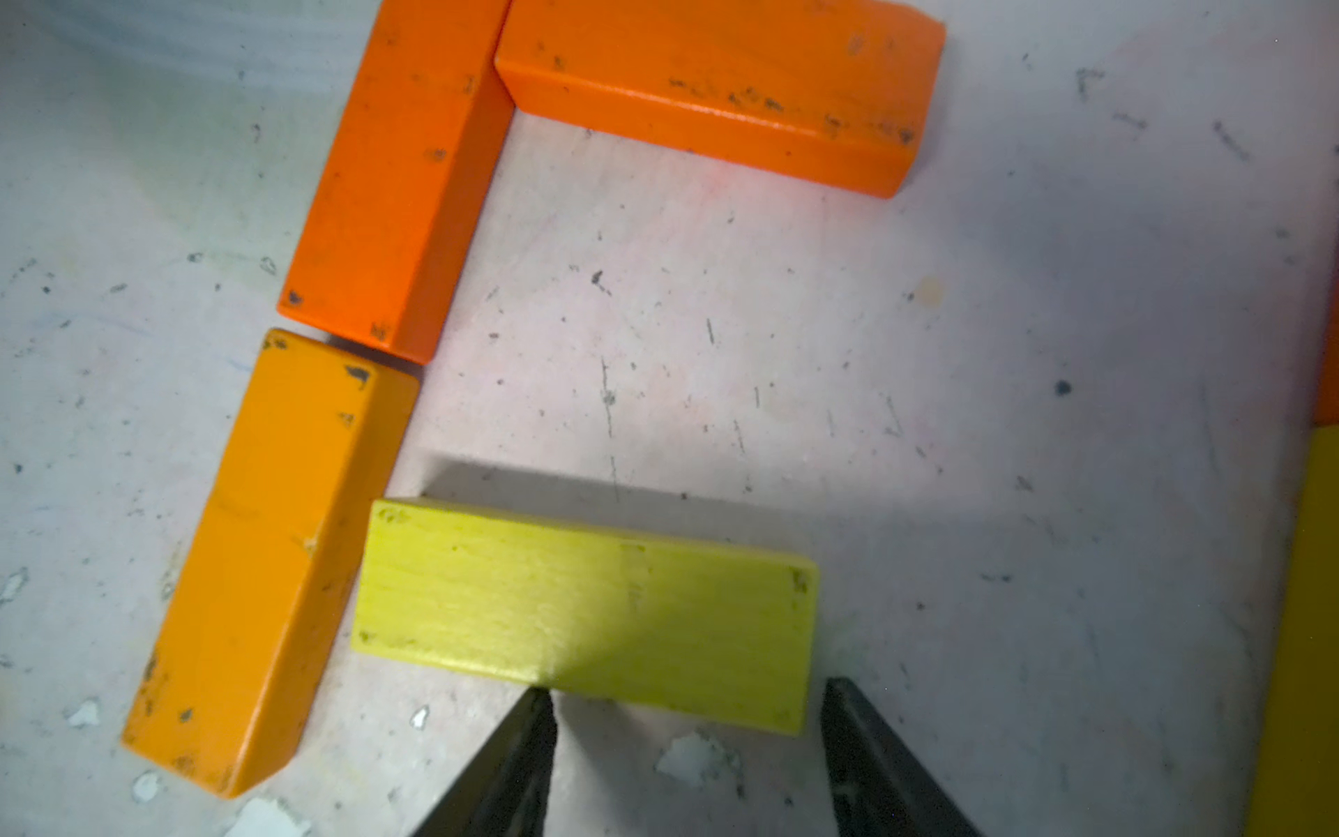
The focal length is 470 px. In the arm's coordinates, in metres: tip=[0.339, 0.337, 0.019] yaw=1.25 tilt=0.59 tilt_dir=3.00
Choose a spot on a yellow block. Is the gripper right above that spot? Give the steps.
Yellow block: pixel (671, 623)
Spot straight below the gripper: (678, 701)
Offset right in the image ≈ 0.000 m
Offset up in the image ≈ 0.017 m
Image right, in the arm's axes = (cos(yaw), sin(yaw)) = (cos(1.25), sin(1.25)) = (0.315, 0.949)
Image up, in the arm's axes = (-sin(yaw), cos(yaw)) = (-0.949, 0.315)
Move = offset right × image right + offset up × image up = 0.000 × (0.315, 0.949) + 0.017 × (-0.949, 0.315) = (-0.016, 0.005) m
Target = tip + move = (0.339, 0.337) + (-0.016, 0.005) = (0.323, 0.342) m
Distance to move = √((-0.016)² + 0.005²) = 0.017 m
Lined up (within 0.02 m)? 0.017 < 0.02, so yes
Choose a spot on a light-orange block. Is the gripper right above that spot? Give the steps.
Light-orange block: pixel (379, 259)
Spot straight below the gripper: (678, 701)
Offset right in the image ≈ -0.063 m
Offset up in the image ≈ 0.084 m
Image right, in the arm's axes = (cos(yaw), sin(yaw)) = (cos(1.25), sin(1.25)) = (0.315, 0.949)
Image up, in the arm's axes = (-sin(yaw), cos(yaw)) = (-0.949, 0.315)
Move = offset right × image right + offset up × image up = -0.063 × (0.315, 0.949) + 0.084 × (-0.949, 0.315) = (-0.100, -0.033) m
Target = tip + move = (0.339, 0.337) + (-0.100, -0.033) = (0.239, 0.304) m
Distance to move = √((-0.100)² + (-0.033)²) = 0.105 m
Lined up (within 0.02 m)? 0.105 ≥ 0.02, so no
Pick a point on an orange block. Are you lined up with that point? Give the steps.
Orange block: pixel (234, 667)
Spot straight below the gripper: (678, 701)
Offset right in the image ≈ -0.091 m
Offset up in the image ≈ 0.005 m
Image right, in the arm's axes = (cos(yaw), sin(yaw)) = (cos(1.25), sin(1.25)) = (0.315, 0.949)
Image up, in the arm's axes = (-sin(yaw), cos(yaw)) = (-0.949, 0.315)
Move = offset right × image right + offset up × image up = -0.091 × (0.315, 0.949) + 0.005 × (-0.949, 0.315) = (-0.033, -0.085) m
Target = tip + move = (0.339, 0.337) + (-0.033, -0.085) = (0.306, 0.252) m
Distance to move = √((-0.033)² + (-0.085)²) = 0.091 m
Lined up (within 0.02 m)? 0.091 ≥ 0.02, so no
